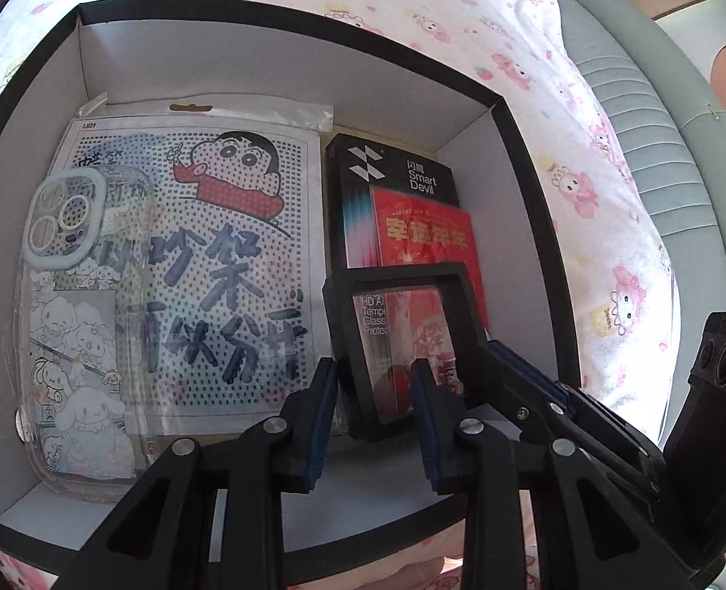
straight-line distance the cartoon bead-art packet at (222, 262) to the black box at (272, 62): 4.8 inches
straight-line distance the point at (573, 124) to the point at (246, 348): 21.1 inches
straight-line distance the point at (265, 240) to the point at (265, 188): 1.1 inches
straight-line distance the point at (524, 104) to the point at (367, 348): 17.1 inches
